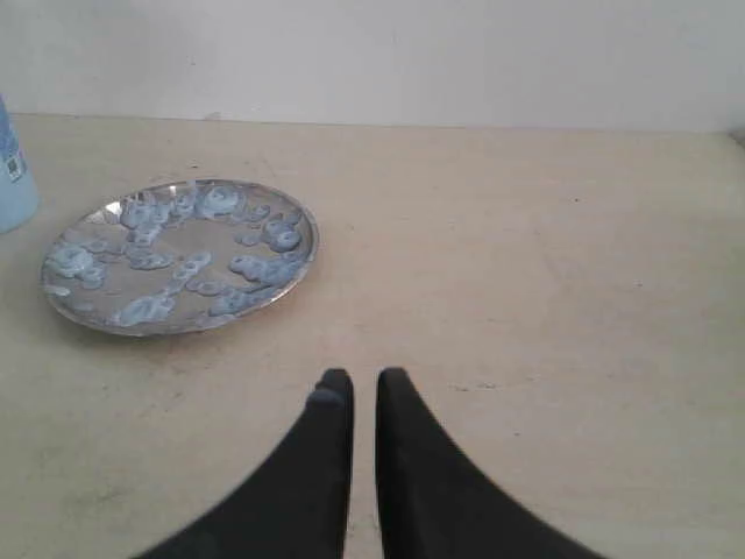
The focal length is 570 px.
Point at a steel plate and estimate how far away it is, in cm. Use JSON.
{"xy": [181, 256], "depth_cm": 45.0}
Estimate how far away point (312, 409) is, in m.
0.096
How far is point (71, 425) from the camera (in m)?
0.323
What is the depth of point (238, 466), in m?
0.302
